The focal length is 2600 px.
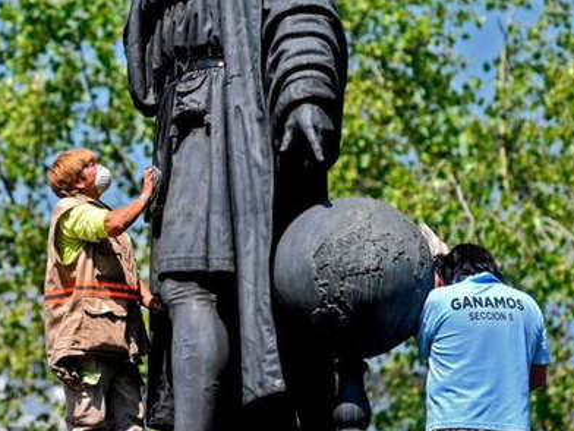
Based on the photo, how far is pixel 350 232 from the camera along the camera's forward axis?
10787 mm

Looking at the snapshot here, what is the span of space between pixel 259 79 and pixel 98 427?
1734mm

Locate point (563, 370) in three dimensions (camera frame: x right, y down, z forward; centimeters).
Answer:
(257, 144, 2420)

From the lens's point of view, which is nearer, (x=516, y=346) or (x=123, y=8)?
(x=516, y=346)

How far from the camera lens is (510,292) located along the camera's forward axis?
1099 cm

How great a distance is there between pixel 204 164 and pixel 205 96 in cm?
31

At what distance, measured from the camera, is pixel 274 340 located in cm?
1101

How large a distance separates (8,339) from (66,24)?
3.50 metres

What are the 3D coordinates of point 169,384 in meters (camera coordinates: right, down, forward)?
(-0.52, 0.75, 11.56)

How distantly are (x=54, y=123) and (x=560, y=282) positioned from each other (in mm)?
6833

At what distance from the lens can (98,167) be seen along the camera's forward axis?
12.1 m

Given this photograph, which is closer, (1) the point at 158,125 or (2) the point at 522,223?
(1) the point at 158,125

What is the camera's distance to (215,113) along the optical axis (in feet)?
37.5

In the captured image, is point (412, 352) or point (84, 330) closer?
point (84, 330)

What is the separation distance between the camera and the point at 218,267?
11.2 metres

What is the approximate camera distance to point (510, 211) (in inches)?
999

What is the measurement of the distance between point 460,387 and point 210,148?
63.2 inches

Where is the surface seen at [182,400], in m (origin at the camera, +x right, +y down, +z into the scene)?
(-0.45, 0.79, 11.06)

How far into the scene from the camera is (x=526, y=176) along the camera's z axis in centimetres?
2712

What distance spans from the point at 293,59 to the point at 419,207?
12889 millimetres

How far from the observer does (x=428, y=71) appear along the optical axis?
28434mm
